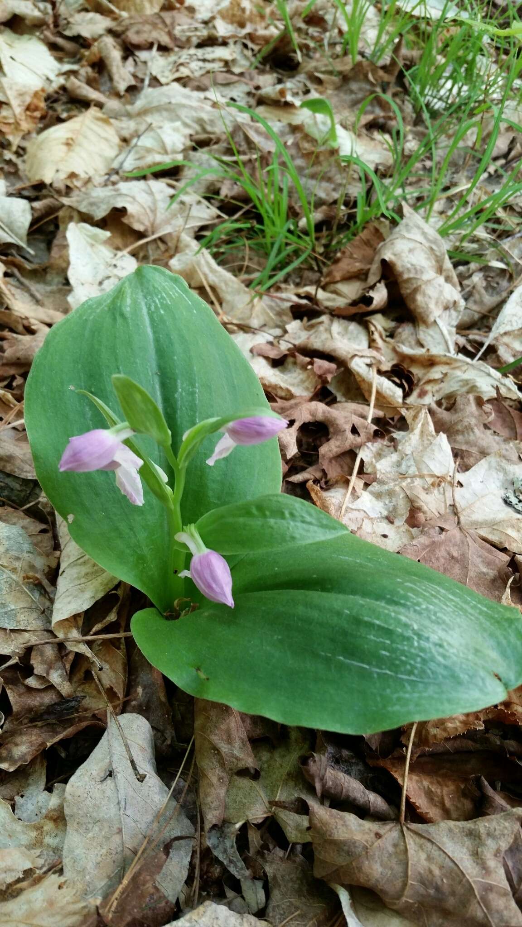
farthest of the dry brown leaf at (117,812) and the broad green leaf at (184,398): the broad green leaf
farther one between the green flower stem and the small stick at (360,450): the small stick
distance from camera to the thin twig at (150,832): 24.7 centimetres
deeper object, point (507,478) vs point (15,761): point (507,478)
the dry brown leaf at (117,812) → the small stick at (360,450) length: 19.8 centimetres
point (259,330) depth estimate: 45.3 centimetres
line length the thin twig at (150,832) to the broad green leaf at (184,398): 14.8 centimetres
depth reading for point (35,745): 26.4 centimetres
